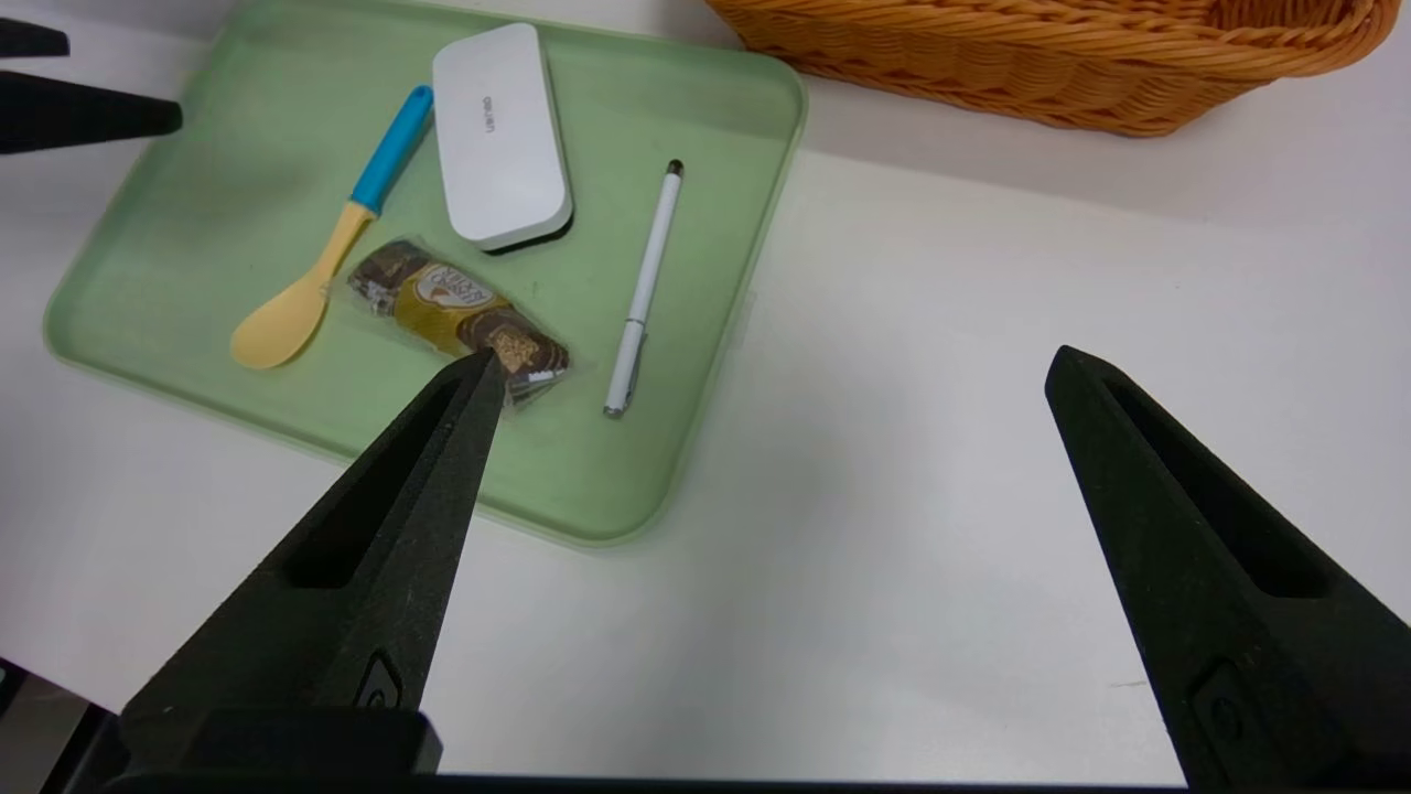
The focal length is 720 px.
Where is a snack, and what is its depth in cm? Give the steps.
Pixel: (413, 288)
Opposite edges: (441, 350), (483, 284)
Apparent span = sqrt((483 - 441)**2 + (350 - 284)**2) = 78 px
Real span ~ 3.6 cm
Depth = focal length * real span / apparent span = 720 * 3.6 / 78 = 33.2 cm
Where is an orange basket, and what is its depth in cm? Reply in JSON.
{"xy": [1099, 64], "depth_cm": 28.0}
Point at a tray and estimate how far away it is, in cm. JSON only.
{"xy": [223, 213], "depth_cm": 41.4}
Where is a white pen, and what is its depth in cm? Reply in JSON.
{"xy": [634, 334], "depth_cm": 34.0}
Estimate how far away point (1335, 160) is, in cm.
32.3
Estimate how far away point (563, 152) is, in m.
0.388
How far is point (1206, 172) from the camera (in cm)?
33.1
